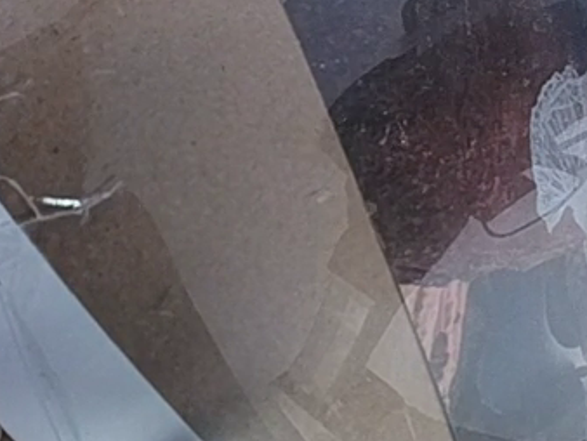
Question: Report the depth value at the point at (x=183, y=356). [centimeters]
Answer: It's about 11.1 cm away.

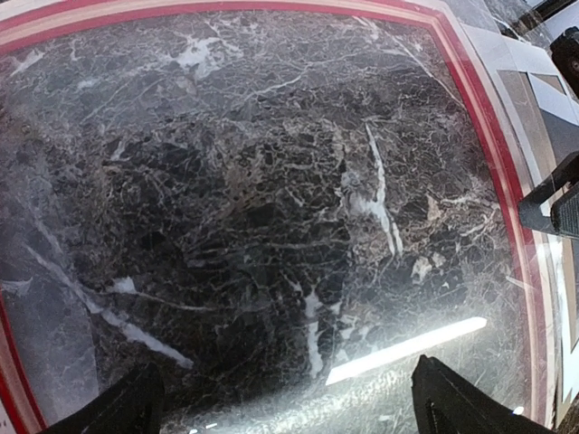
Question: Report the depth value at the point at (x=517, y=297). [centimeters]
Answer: It's about 18.4 cm away.

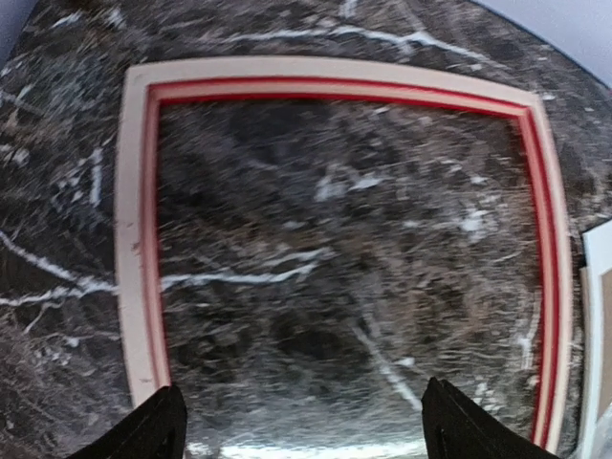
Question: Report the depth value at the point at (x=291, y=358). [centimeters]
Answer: It's about 19.1 cm away.

